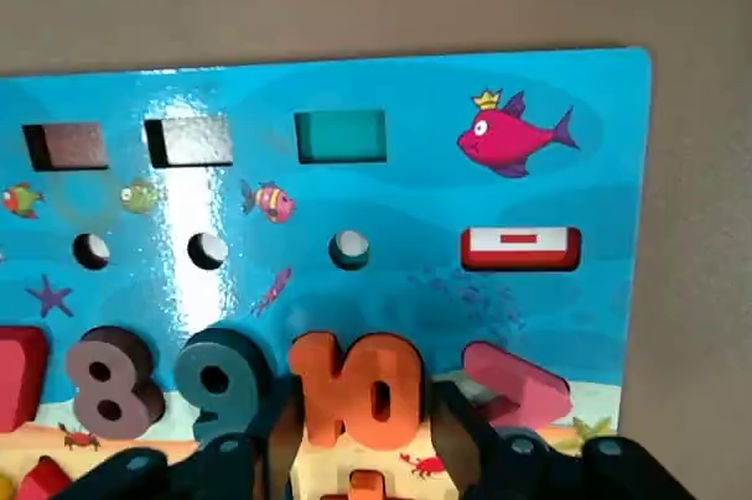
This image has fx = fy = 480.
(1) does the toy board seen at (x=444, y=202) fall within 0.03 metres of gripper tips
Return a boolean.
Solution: False
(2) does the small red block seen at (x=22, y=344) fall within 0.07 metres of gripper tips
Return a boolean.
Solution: False
